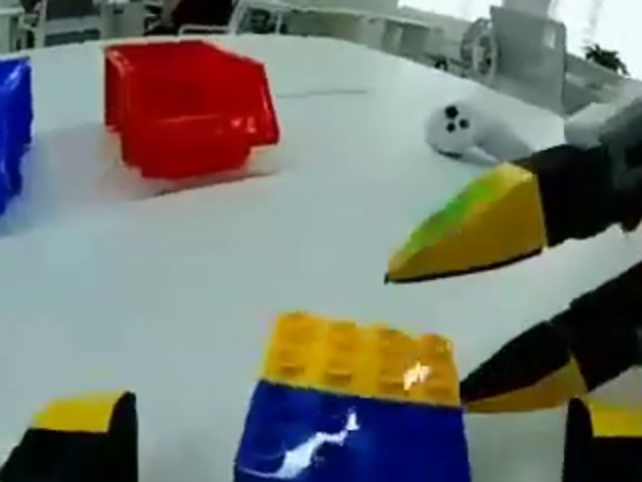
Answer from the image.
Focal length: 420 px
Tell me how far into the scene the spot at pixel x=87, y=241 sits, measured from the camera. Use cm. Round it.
About 22cm.

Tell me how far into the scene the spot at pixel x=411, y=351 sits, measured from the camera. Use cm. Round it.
About 13cm.

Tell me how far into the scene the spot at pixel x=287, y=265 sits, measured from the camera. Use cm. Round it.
About 24cm.

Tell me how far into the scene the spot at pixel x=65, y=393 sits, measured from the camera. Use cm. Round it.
About 14cm.

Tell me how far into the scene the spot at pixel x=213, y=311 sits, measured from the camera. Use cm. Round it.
About 20cm.

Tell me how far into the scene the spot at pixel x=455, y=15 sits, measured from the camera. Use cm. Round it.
About 442cm.

